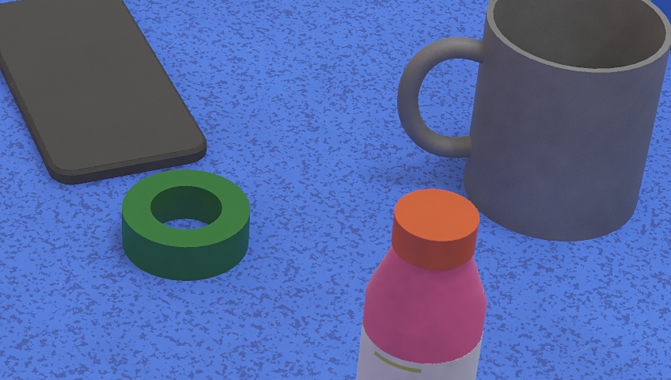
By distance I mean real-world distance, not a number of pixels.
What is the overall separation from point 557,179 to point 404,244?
0.197 m

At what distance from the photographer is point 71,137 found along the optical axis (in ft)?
2.716

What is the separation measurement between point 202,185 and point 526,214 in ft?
0.491

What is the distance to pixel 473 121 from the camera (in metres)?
0.808

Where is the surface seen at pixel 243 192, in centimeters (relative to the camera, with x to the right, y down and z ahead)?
(-4.2, 0.1, 78.4)

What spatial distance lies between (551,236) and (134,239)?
192 mm

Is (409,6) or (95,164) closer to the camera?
(95,164)

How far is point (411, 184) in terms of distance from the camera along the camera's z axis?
2.721ft

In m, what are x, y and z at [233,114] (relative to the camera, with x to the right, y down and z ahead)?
(-0.051, -0.038, 0.867)

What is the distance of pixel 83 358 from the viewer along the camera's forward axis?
716 millimetres

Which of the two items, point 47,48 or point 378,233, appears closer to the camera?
point 378,233

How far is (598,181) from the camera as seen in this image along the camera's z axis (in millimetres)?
784

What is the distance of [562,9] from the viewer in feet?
2.694

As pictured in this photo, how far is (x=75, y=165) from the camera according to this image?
0.810m

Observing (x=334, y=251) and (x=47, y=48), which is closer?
(x=334, y=251)

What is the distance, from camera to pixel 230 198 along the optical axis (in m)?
0.780

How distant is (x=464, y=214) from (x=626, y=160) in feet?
0.654

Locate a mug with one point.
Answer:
(551, 115)
